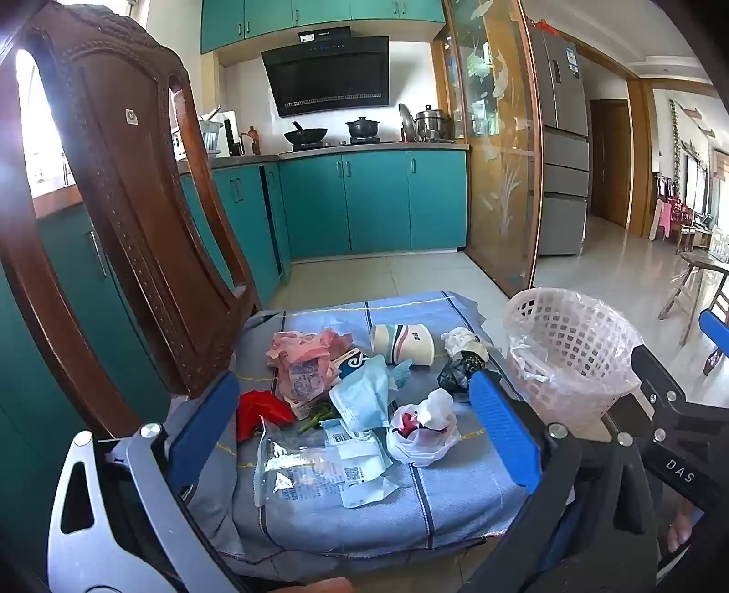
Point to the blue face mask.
(365, 397)
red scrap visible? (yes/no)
Yes
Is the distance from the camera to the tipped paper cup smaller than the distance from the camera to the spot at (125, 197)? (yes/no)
No
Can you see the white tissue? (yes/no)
Yes
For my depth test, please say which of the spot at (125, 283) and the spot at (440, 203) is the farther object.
The spot at (440, 203)
